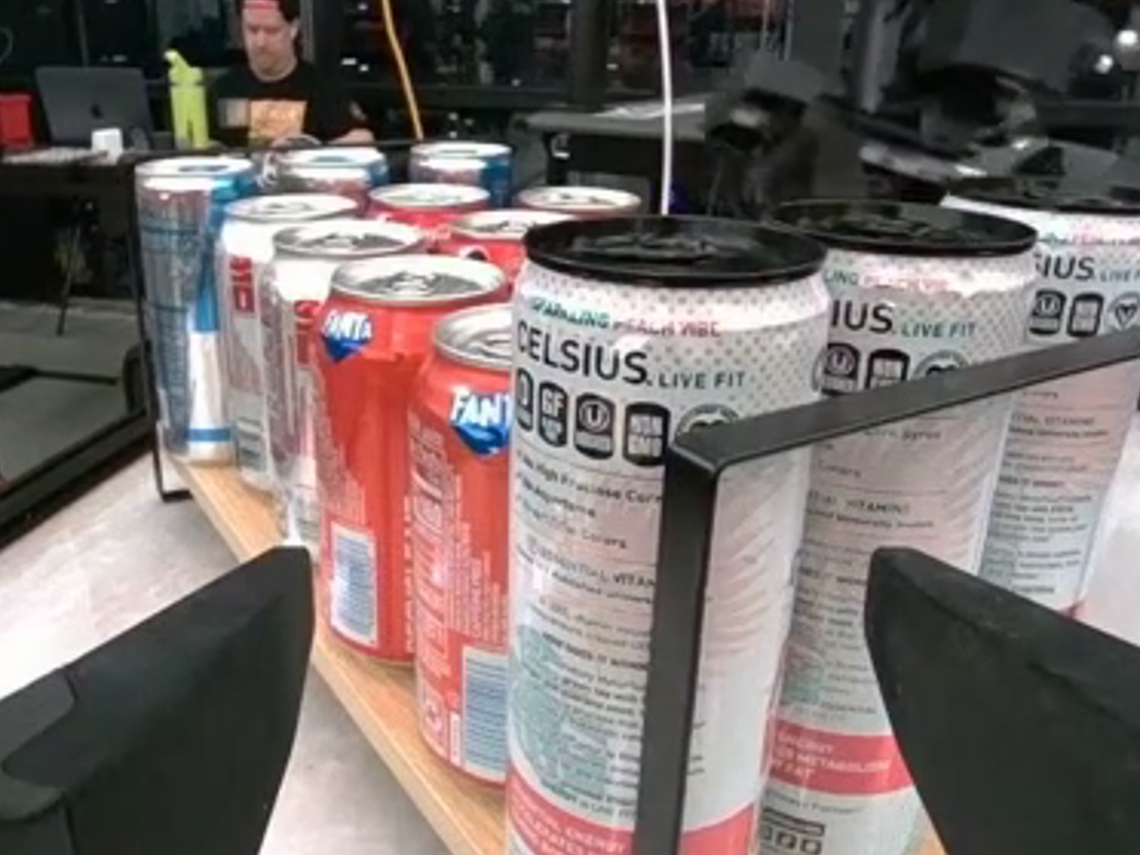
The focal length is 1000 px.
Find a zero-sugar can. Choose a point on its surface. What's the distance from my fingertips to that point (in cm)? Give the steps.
Where the fingertips would meet: pixel (584, 587), depth ≈ 11.0 cm
Zero-sugar can: pixel (461, 409), depth ≈ 22.9 cm
Ahead = object depth − fingertip depth = 22.9 − 11.0 = 11.9 cm
Right of the fingertips ≈ -1.7 cm
Down from the fingertips ≈ -2.0 cm
Total distance = √(ahead² + right² + down²) = √(11.9² + (-1.7)² + (-2.0)²) = 12.2 cm
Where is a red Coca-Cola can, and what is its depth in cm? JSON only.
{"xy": [393, 295], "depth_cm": 28.1}
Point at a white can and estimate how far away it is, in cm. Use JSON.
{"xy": [1107, 234], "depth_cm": 23.1}
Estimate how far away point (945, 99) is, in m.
0.42
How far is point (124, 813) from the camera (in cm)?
6.4
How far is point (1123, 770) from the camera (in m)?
0.07
